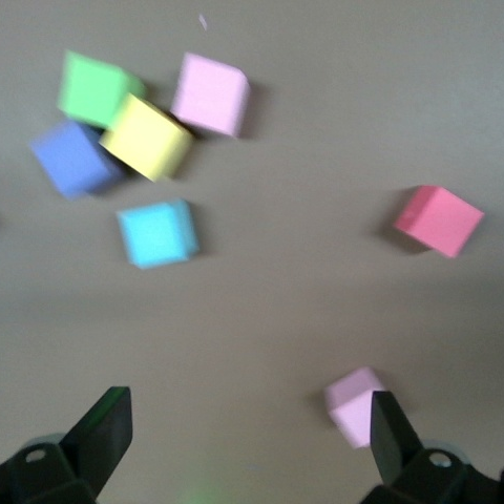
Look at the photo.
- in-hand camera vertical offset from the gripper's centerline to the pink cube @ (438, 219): Up 8 cm
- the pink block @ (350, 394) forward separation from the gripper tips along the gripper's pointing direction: 34 cm
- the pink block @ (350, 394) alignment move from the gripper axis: Right 10 cm, then down 14 cm
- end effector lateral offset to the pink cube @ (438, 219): Right 19 cm
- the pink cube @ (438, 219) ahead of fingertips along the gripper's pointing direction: 29 cm
